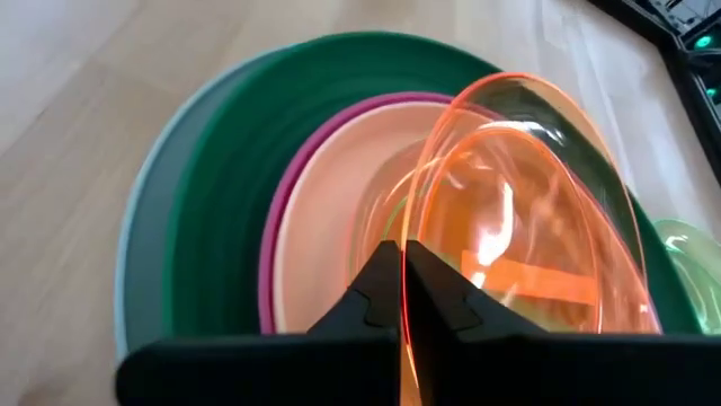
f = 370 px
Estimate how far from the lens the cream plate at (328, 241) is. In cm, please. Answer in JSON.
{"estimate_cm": 14.0}
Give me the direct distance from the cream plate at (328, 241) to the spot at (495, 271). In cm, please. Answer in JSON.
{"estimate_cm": 6.6}
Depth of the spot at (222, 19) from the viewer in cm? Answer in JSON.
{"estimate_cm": 20.1}
